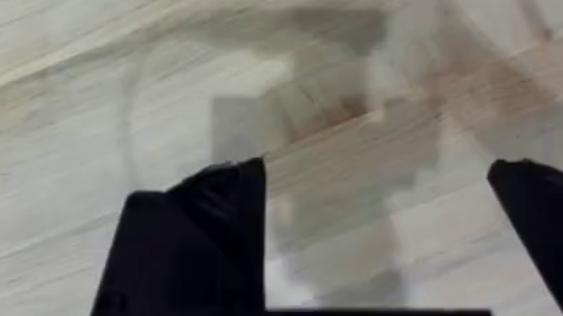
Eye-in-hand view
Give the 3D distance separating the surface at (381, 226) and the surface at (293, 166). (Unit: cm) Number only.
9.5
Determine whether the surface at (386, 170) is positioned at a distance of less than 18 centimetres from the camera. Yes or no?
no
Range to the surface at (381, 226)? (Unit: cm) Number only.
44.4
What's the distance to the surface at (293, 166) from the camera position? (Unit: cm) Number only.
43.5
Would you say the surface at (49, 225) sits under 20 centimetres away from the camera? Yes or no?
no
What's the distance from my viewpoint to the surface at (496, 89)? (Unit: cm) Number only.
42.7
